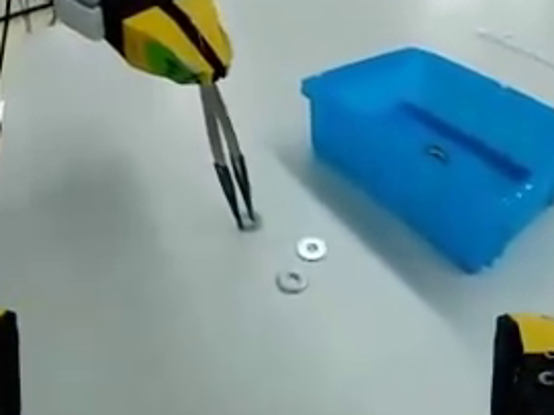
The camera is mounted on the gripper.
1. How far apart, point to point, are pixel x=23, y=321 and pixel x=508, y=58, in centimetres? Round it.
about 51 cm
2. Could you figure out which of pixel x=508, y=58 and pixel x=501, y=234 is farther away?
pixel x=508, y=58
3. Is it pixel x=23, y=193 or pixel x=495, y=311 that's farther from the camera?
pixel x=23, y=193
4. Say how far pixel x=23, y=193 is from pixel x=550, y=31. Give it in centimetres. Round it.
about 67 cm
5. At what distance from the camera does pixel x=23, y=321 appear, in centimetres? Round it.
about 20 cm
